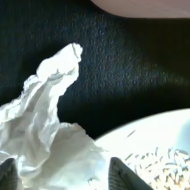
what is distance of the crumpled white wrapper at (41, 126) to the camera 10.7 cm
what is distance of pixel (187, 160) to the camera 13.0 cm
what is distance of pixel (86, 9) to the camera 10.9 cm
